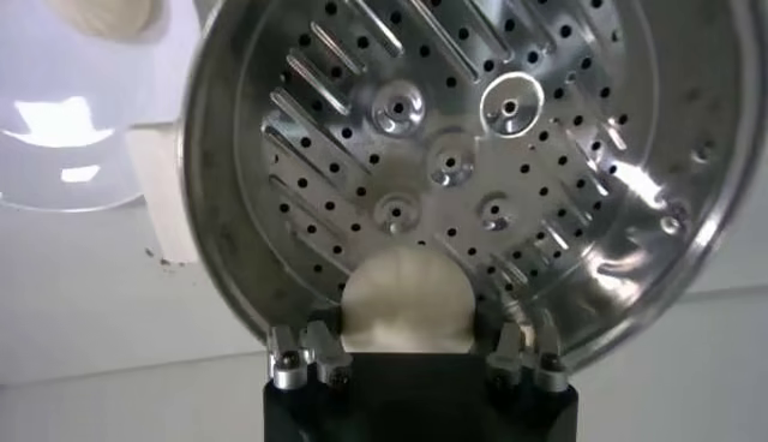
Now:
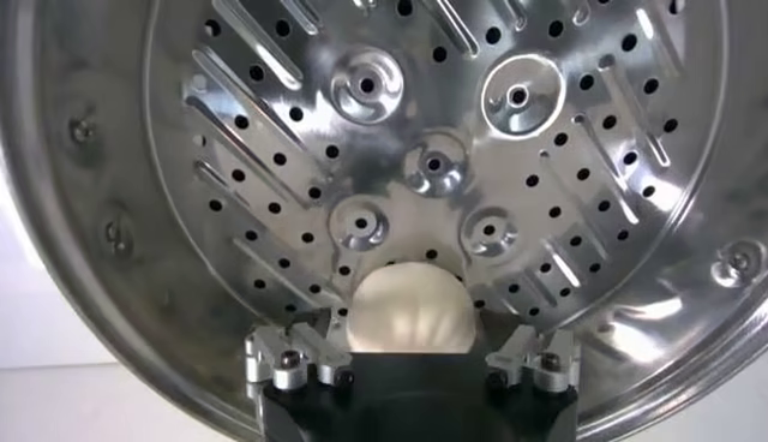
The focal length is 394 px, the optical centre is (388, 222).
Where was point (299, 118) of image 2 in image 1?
[349, 135]
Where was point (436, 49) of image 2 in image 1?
[448, 79]
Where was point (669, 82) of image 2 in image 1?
[617, 88]
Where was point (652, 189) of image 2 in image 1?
[615, 167]
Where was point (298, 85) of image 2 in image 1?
[348, 112]
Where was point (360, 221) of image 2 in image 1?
[396, 211]
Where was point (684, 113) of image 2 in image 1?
[632, 109]
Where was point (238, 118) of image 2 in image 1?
[303, 139]
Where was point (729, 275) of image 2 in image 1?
[672, 225]
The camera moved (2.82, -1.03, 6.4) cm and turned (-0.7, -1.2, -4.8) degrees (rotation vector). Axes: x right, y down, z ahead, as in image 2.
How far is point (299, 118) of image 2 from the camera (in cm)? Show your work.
In image 1: (349, 135)
Lens distortion: small
Corrected for the turn = (349, 135) rotated by (0.7, 1.2, 4.8) degrees = (365, 127)
Parallax in x = 365 - 299 = 66 px
Pixels from centre = 365 - 388 = -23 px
Depth = (focal length * move right - pixels from centre * move ahead) / parallax = (394 * 2.82 - (-23) * 6.4) / 66 = (1111.08 - (-147.2)) / 66 = 1258.28 / 66 = 19.1 cm
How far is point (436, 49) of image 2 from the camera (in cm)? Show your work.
In image 1: (448, 79)
Lens distortion: small
Corrected for the turn = (448, 79) rotated by (0.7, 1.2, 4.8) degrees = (469, 79)
Parallax in x = 469 - 436 = 33 px
Pixels from centre = 469 - 388 = 81 px
Depth = (focal length * move right - pixels from centre * move ahead) / parallax = (394 * 2.82 - 81 * 6.4) / 33 = (1111.08 - 518.4) / 33 = 592.68 / 33 = 18.0 cm
